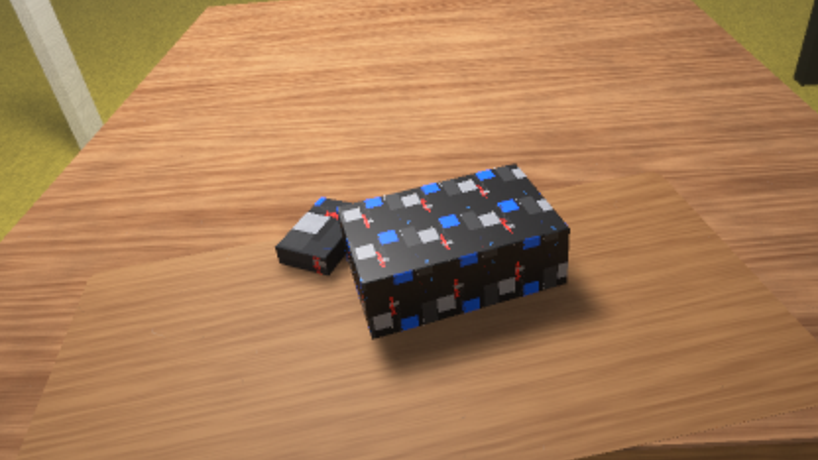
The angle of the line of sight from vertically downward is 52°.
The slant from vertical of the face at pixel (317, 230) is 90°.
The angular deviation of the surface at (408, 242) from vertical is 90°.
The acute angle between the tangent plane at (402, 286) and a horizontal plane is 89°.
